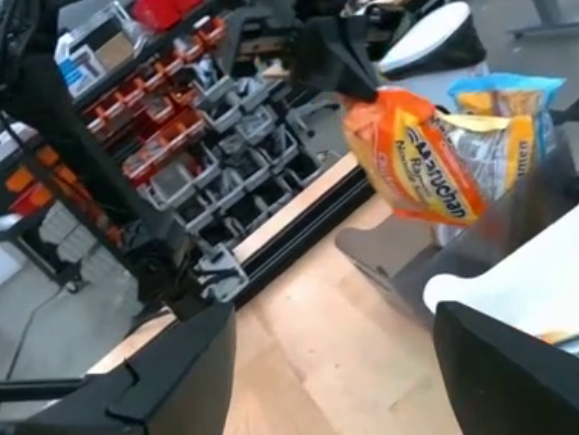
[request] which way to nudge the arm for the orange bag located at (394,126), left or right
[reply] right
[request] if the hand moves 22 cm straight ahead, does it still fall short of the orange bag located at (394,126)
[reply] yes
